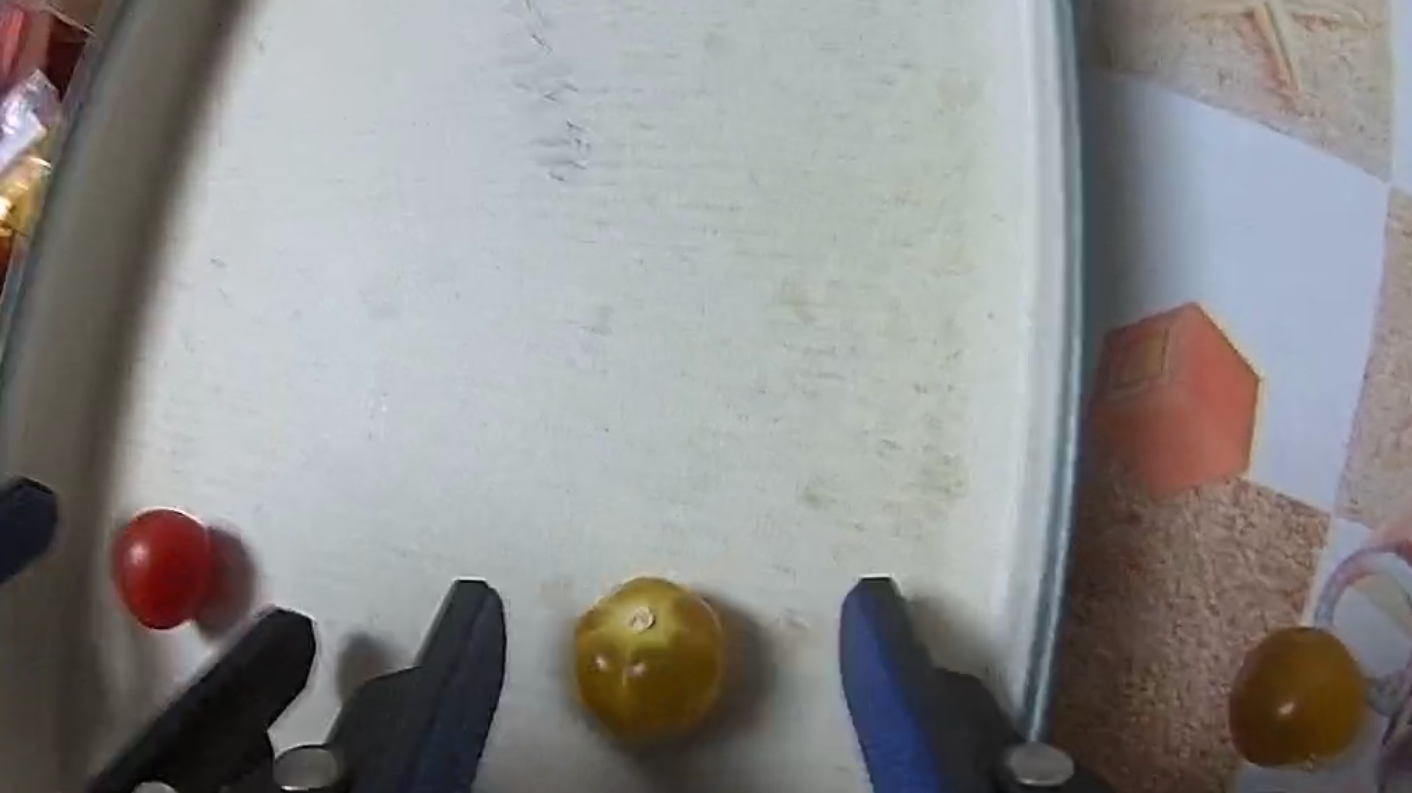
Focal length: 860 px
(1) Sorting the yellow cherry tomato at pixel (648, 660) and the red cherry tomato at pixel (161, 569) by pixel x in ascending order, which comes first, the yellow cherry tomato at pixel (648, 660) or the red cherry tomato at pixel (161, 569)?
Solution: the red cherry tomato
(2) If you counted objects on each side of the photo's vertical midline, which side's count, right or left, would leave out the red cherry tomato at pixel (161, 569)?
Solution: right
